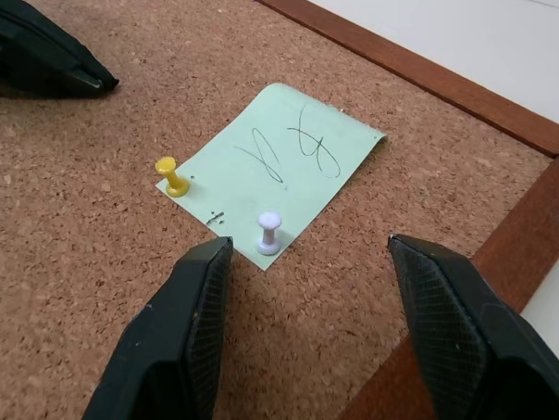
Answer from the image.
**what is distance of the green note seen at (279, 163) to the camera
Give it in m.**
Roughly 0.130 metres

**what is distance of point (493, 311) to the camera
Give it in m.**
Roughly 0.067 metres

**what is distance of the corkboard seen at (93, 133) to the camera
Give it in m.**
Roughly 0.139 metres

